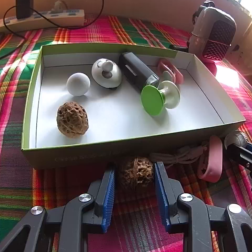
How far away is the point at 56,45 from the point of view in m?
0.172

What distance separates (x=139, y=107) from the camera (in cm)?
18.2

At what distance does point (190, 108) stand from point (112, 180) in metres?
0.153

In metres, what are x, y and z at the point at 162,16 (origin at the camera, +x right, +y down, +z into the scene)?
(0.116, -0.360, 0.430)

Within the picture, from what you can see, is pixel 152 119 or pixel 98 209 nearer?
pixel 98 209

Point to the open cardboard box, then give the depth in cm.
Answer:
[129,151], 13.0 cm

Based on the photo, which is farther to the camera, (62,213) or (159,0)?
(159,0)

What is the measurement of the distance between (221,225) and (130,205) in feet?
0.245

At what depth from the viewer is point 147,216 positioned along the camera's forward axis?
115 millimetres

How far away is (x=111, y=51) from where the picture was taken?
0.204 m

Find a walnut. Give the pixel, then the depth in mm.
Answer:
(136, 172), 108 mm

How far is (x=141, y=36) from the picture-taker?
334mm

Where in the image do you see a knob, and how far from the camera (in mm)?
(106, 72), 179 mm

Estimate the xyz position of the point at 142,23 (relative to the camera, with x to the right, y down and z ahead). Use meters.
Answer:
(0.046, -0.300, 0.405)

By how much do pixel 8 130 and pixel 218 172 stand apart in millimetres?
208

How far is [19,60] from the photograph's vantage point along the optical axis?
195 mm

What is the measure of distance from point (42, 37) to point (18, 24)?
9.4 centimetres

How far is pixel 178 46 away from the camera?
32.7 centimetres

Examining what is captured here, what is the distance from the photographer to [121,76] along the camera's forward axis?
7.65 inches

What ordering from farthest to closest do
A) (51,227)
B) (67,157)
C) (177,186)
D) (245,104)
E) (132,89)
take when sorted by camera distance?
(245,104)
(132,89)
(67,157)
(177,186)
(51,227)
